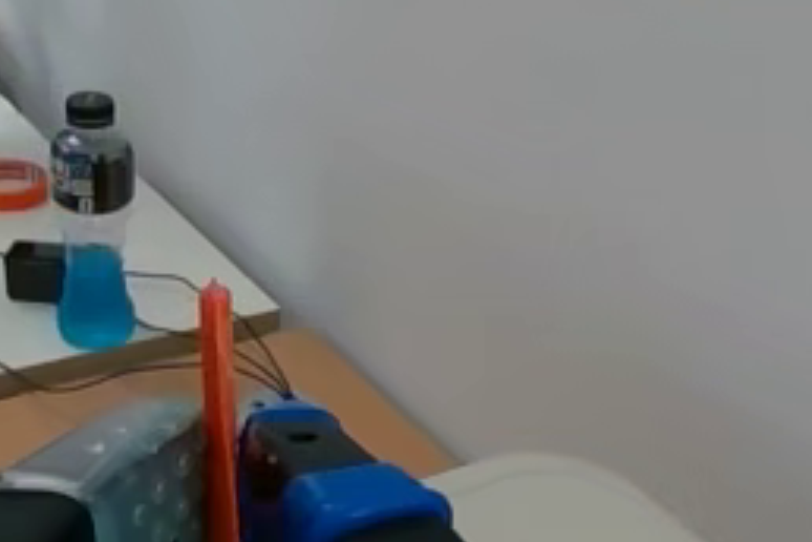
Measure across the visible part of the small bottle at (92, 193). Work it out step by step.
Actual size ≈ 22.3 cm
Opposite edges: (92, 92), (92, 348)
Apparent size = 348 - 92 = 256 px
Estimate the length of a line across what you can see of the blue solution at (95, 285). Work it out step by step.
Actual size ≈ 8.9 cm
Opposite edges: (95, 247), (95, 348)
Apparent size = 348 - 247 = 101 px
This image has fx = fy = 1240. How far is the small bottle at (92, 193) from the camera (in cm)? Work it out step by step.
Depth = focal length * actual size / apparent size = 1240 * 22.3 / 256 = 108.0 cm
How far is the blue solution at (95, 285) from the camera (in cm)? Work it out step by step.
Depth = focal length * actual size / apparent size = 1240 * 8.9 / 101 = 109.3 cm
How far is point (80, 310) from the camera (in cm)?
108.1
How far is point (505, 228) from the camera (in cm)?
90.3
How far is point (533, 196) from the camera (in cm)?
86.7
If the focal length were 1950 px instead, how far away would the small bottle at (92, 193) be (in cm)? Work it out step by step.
Depth = focal length * actual size / apparent size = 1950 * 22.3 / 256 = 169.9 cm
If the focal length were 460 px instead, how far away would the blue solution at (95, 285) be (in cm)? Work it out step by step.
Depth = focal length * actual size / apparent size = 460 * 8.9 / 101 = 40.5 cm
